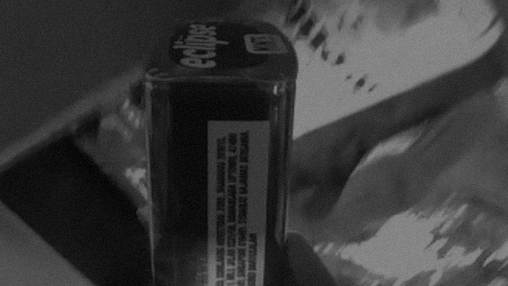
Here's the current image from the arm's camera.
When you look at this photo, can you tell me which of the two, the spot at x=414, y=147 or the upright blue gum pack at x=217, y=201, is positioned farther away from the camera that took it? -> The spot at x=414, y=147
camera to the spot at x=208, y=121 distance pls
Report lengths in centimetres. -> 6.3 centimetres
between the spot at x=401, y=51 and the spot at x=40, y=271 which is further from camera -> The spot at x=40, y=271
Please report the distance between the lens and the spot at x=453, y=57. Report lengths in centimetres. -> 15.4 centimetres
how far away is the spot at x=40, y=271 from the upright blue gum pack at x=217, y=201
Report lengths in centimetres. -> 35.4 centimetres
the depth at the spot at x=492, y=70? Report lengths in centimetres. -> 15.8 centimetres
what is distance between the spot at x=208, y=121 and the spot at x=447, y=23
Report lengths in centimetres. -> 11.0 centimetres
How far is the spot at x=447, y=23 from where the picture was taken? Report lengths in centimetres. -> 14.8 centimetres
